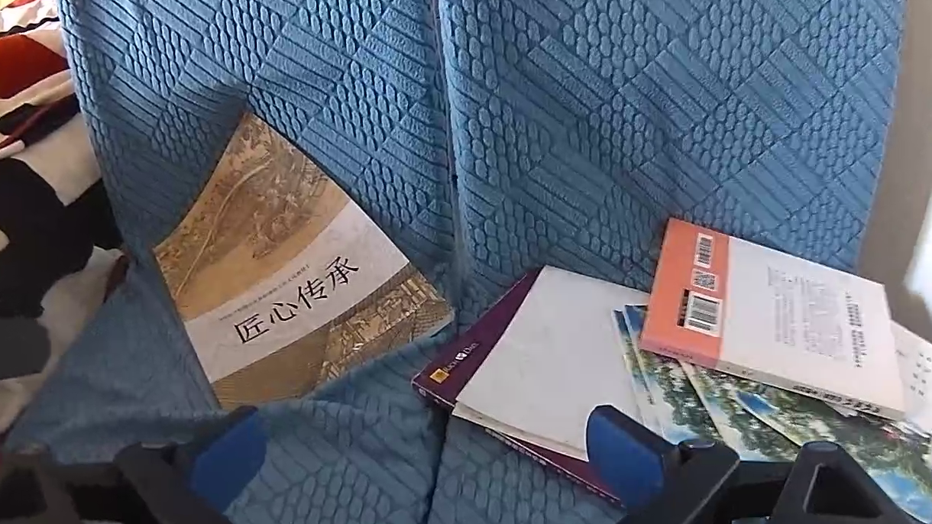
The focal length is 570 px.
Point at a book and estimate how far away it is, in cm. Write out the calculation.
Location: (288, 289)
Endpoints: (197, 355), (359, 207)
Size in pixels = sqrt((359 - 197)^2 + (355 - 207)^2) = 219 px
Actual size: about 18.1 cm
Distance = focal length * actual size / size in pixels = 570 * 18.1 / 219 = 47.1 cm
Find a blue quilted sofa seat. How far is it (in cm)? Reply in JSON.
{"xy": [542, 30], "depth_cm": 33.6}
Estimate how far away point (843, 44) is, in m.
0.290
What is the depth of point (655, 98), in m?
0.347
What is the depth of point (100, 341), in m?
0.437
